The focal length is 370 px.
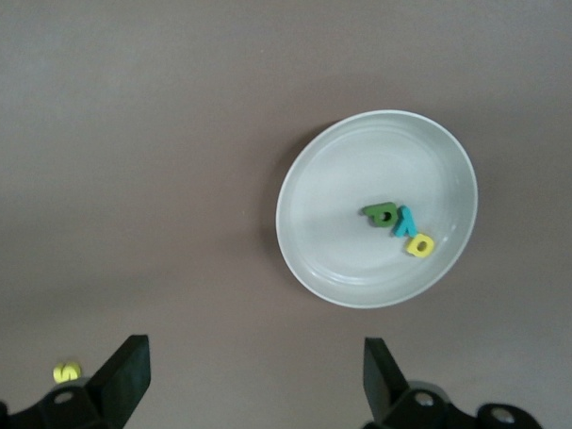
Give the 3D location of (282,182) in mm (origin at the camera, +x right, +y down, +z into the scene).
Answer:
(-4, -31, 355)

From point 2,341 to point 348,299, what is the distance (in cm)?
36.8

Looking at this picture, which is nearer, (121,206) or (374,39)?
(374,39)

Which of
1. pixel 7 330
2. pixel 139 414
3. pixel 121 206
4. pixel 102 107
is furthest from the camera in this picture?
pixel 139 414

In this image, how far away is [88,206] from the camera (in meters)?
0.345

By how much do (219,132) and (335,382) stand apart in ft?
1.052

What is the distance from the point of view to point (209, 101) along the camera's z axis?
1.067 ft

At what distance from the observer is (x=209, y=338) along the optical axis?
15.87 inches

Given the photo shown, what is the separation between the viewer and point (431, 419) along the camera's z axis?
0.097 m

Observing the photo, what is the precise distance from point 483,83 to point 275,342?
13.48 inches

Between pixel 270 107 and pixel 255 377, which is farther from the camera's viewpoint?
pixel 255 377

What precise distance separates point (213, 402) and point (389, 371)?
0.376 metres

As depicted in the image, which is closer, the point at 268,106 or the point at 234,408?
the point at 268,106

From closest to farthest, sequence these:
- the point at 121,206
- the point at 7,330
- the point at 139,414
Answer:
the point at 121,206
the point at 7,330
the point at 139,414

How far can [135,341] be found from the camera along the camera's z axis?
0.457 feet

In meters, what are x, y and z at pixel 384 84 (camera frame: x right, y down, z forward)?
(0.091, -0.120, 0.335)

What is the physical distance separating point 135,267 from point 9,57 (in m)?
0.211

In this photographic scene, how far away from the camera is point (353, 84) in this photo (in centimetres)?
33.2

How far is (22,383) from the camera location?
39.9cm

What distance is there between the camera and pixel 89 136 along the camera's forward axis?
1.065 feet

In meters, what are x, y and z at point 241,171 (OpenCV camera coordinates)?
(-0.042, -0.041, 0.348)

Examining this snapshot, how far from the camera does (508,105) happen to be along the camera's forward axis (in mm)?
352

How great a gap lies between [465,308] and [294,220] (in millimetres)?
235
